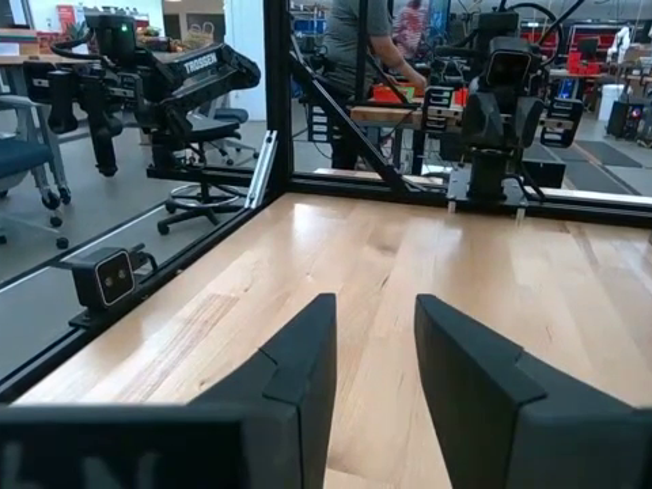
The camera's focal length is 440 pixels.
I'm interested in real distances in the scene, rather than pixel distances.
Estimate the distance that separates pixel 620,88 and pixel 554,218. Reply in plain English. Around 208.9 in, point to point.
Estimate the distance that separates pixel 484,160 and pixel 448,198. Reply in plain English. Around 3.3 in, point to point.
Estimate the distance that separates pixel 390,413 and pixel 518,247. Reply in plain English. Around 14.4 in, point to point.
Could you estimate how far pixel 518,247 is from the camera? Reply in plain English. About 23.1 in from the camera.
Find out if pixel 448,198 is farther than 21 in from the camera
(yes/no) yes
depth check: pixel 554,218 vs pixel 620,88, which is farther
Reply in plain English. Pixel 620,88 is farther.
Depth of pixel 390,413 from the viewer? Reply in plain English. Maybe 12.4 in.
